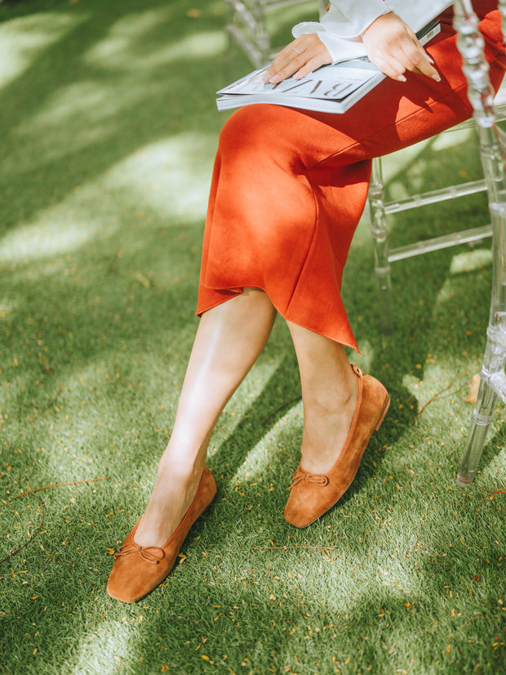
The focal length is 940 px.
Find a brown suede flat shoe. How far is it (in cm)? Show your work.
Position in the image: (347, 462)
Edges: (296, 525), (383, 386)
Size in the image = sqrt((383 - 296)^2 + (525 - 386)^2) = 164 px
Physical size ≈ 22.2 cm
Depth = focal length * physical size / size in the image = 940 * 22.2 / 164 = 127.2 cm
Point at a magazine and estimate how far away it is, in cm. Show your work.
Position in the image: (314, 84)
Edges: (218, 107), (438, 32)
Size in the image = sqrt((438 - 218)^2 + (107 - 32)^2) = 232 px
Physical size ≈ 28.4 cm
Depth = focal length * physical size / size in the image = 940 * 28.4 / 232 = 115.1 cm
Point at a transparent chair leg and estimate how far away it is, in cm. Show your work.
Position in the image: (380, 246)
Edges: (374, 159), (387, 333)
Size in the image = sqrt((387 - 374)^2 + (333 - 159)^2) = 174 px
Physical size ≈ 27.0 cm
Depth = focal length * physical size / size in the image = 940 * 27.0 / 174 = 145.9 cm
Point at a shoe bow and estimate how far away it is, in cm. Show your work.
Position in the image: (143, 552)
Edges: (119, 549), (164, 556)
Size in the image = sqrt((164 - 119)^2 + (556 - 549)^2) = 46 px
Physical size ≈ 5.9 cm
Depth = focal length * physical size / size in the image = 940 * 5.9 / 46 = 120.6 cm
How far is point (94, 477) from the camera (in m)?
1.397
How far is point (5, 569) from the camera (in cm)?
128.3
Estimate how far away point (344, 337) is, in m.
1.184
